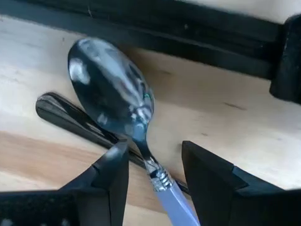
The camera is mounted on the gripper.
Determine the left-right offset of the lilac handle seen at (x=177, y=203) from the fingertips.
0.4 in to the right
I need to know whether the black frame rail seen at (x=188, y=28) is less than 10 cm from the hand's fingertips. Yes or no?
Yes
